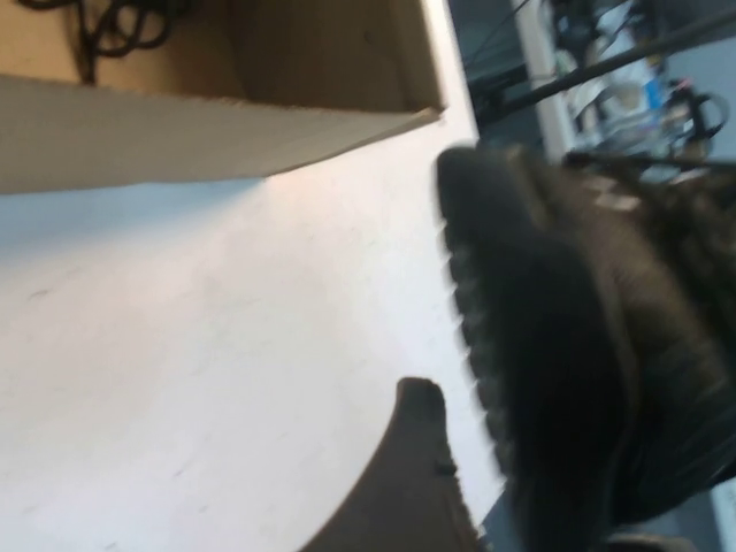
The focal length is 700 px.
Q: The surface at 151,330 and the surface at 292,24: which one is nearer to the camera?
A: The surface at 151,330
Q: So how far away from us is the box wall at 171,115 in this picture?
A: 21.7 cm
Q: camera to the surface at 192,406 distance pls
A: 34.9 cm
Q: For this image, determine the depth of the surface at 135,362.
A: 32.5 cm
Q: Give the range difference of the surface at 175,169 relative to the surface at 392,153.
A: -26.5 cm
